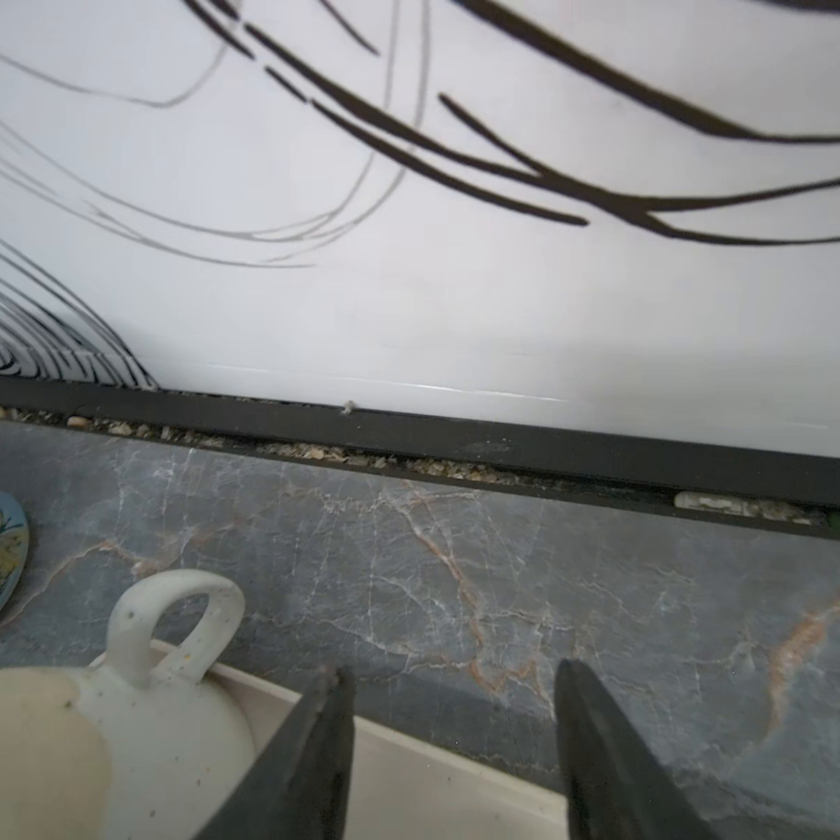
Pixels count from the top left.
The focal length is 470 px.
Suppose someone pokes the handle at pixel (x=154, y=593) so it slides left in the picture; does it go away from the centre or toward the centre of the frame?
away from the centre

To tow the handle at pixel (x=154, y=593) toward the nearer side edge of the picture, do you pull it left?
yes

